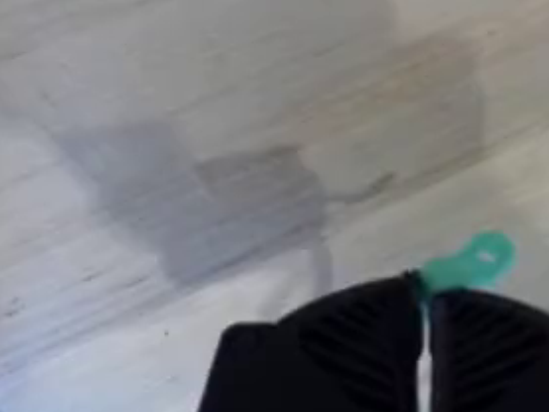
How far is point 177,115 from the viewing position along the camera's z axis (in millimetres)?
223

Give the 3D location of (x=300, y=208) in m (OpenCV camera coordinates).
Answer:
(0.009, 0.001, 0.246)

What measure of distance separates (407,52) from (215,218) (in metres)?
0.081

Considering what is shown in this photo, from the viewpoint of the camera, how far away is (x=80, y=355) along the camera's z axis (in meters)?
0.257

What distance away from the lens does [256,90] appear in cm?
22.4

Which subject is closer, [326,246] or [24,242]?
[24,242]

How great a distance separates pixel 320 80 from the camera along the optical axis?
226mm

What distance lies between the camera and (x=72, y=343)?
0.254 m

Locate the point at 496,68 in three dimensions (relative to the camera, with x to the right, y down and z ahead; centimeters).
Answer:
(7.3, -4.6, 23.4)

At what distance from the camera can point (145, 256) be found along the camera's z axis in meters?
0.244

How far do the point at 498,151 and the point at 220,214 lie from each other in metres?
0.098

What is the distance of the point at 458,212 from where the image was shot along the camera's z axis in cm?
25.9

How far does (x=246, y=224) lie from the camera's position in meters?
0.245

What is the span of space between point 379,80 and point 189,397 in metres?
0.135

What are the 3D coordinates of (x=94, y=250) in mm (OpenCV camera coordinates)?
(-54, 14, 239)

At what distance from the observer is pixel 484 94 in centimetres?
23.8

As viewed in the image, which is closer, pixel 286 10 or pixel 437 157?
pixel 286 10

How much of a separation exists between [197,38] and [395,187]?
8.2cm

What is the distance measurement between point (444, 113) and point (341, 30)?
0.046 meters
